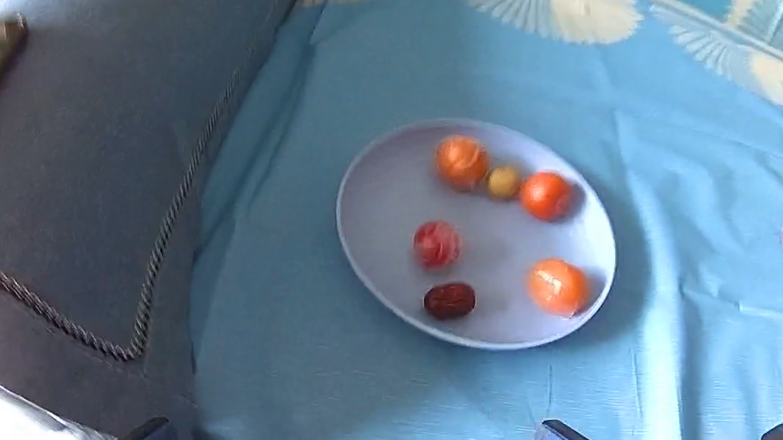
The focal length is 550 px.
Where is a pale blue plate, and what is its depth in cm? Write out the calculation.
Pixel: (389, 192)
Edge pixels: (347, 170), (604, 298)
Apparent size = sqrt((604 - 347)**2 + (298 - 170)**2) = 287 px
True size ~ 19.5 cm
Distance = focal length * true size / apparent size = 550 * 19.5 / 287 = 37.4 cm
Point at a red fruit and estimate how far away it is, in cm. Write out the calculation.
Pixel: (438, 241)
Edge pixels: (413, 245), (461, 245)
Apparent size = 461 - 413 = 48 px
True size ~ 3.2 cm
Distance = focal length * true size / apparent size = 550 * 3.2 / 48 = 36.7 cm
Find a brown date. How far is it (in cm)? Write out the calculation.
Pixel: (450, 300)
Edge pixels: (423, 305), (475, 296)
Apparent size = sqrt((475 - 423)**2 + (305 - 296)**2) = 53 px
True size ~ 3.3 cm
Distance = focal length * true size / apparent size = 550 * 3.3 / 53 = 34.2 cm
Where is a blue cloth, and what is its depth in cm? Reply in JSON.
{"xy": [377, 432], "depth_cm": 30.3}
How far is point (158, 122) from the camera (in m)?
0.301
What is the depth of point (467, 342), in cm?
30.6
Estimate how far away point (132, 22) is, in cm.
28.6
